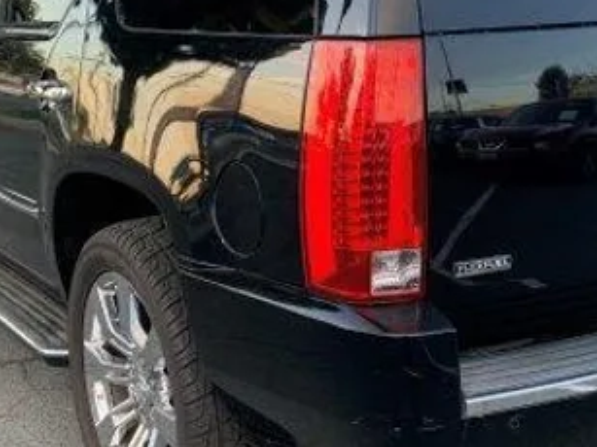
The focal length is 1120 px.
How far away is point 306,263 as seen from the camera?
2.23m

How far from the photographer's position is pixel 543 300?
7.82 ft

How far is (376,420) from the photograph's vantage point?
2201 mm

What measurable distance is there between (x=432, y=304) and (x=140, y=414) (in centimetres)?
110

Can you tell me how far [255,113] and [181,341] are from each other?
0.65 m

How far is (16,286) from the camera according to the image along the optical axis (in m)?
4.03

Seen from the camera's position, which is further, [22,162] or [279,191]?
[22,162]

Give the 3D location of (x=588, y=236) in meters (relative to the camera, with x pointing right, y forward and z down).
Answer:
(0.63, 2.38, 0.03)

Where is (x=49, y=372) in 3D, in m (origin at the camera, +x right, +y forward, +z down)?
(-0.95, 4.43, 0.57)

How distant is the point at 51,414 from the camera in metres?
4.01

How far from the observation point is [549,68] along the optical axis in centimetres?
227

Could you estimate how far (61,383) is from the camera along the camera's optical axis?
4.30 meters

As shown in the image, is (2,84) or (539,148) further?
(2,84)

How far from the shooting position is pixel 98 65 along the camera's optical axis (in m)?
2.98

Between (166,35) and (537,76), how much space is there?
0.93 m

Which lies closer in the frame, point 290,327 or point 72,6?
point 290,327

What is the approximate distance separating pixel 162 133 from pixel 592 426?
1171mm

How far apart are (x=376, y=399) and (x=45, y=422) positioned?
2.06 meters

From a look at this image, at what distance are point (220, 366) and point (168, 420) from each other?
1.34 ft

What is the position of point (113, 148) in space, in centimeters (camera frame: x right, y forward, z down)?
(-46, 286, -19)

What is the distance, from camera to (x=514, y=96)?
88.5 inches
